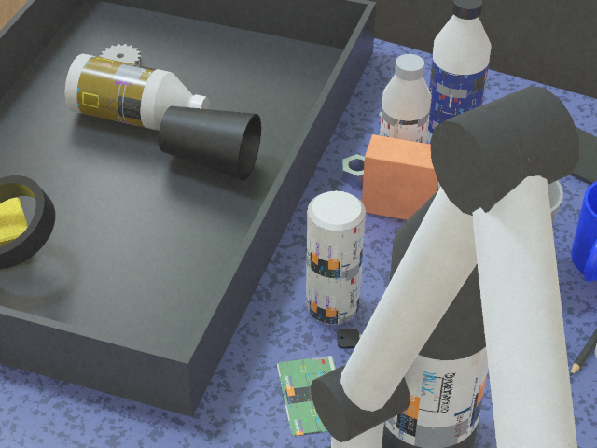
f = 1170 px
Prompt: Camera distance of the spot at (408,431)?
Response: 0.99 metres

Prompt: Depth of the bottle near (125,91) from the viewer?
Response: 1.32 metres

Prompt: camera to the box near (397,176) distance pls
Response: 1.22 metres

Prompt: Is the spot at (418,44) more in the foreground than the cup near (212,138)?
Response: no

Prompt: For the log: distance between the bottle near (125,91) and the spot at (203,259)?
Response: 0.24 metres

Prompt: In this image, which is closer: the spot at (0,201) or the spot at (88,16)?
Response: the spot at (0,201)

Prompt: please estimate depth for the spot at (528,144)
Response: 0.60 metres

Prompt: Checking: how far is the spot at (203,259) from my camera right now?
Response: 1.20 metres

